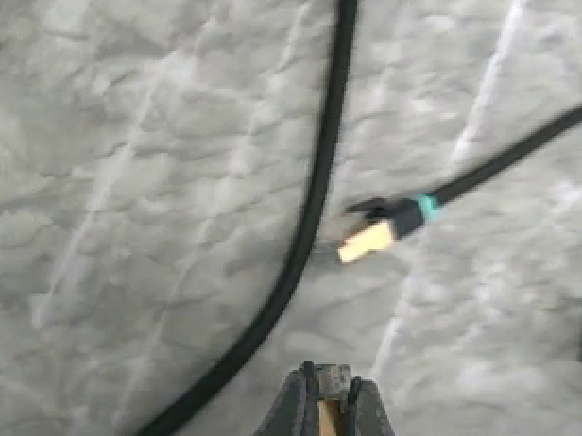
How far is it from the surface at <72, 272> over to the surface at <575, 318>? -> approximately 208 millimeters
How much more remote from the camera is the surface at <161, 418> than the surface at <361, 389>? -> approximately 65 millimeters
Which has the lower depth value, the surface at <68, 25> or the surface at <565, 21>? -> the surface at <68, 25>
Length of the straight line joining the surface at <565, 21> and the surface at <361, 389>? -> approximately 213 millimeters
